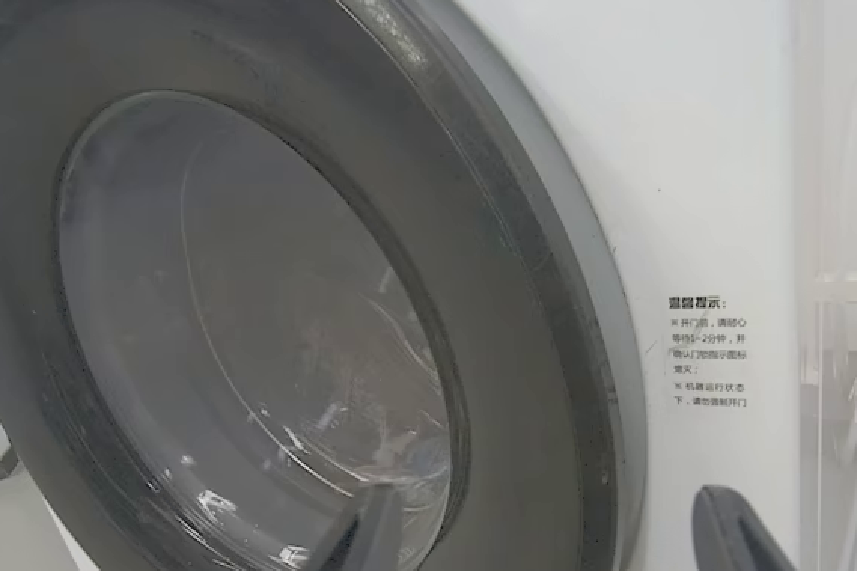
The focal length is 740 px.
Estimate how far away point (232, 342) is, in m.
0.450
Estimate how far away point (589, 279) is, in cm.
25.1
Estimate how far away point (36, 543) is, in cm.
112.3
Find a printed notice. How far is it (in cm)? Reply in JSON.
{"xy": [708, 348], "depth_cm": 26.8}
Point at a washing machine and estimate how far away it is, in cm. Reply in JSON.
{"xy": [326, 107], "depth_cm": 26.1}
